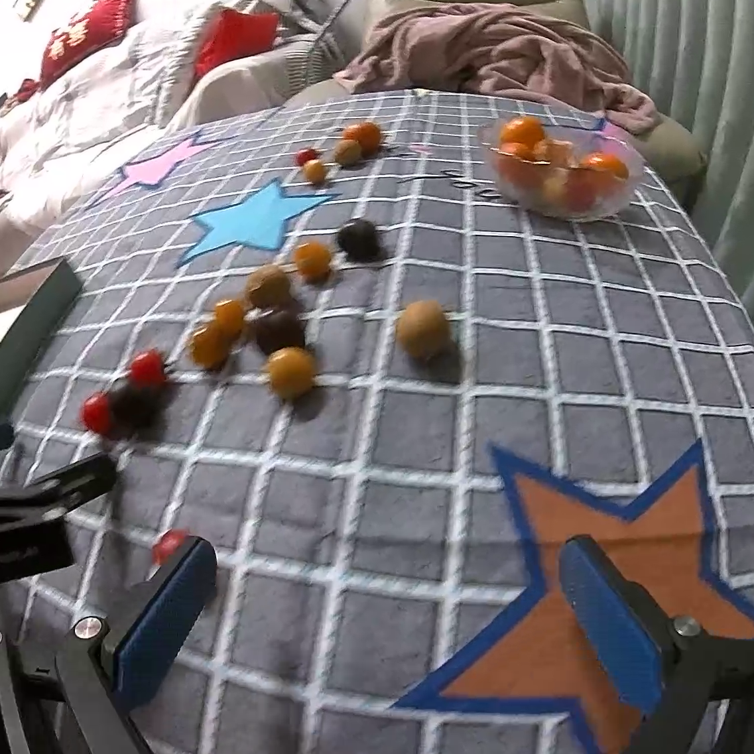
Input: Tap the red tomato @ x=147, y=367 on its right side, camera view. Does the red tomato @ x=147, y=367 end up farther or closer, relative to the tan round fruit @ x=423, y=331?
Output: farther
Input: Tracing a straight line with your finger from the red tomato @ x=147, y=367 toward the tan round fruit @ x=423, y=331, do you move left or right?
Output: right
